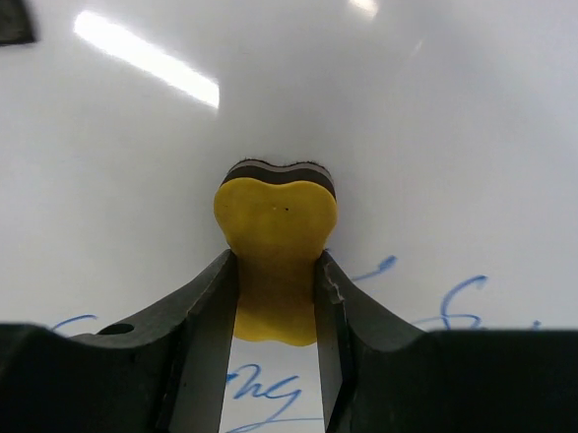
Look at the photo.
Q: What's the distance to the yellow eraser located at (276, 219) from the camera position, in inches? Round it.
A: Approximately 5 in
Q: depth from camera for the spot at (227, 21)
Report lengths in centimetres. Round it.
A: Approximately 11 cm
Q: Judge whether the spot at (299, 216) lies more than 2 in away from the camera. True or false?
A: True
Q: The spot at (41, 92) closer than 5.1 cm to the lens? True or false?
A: False
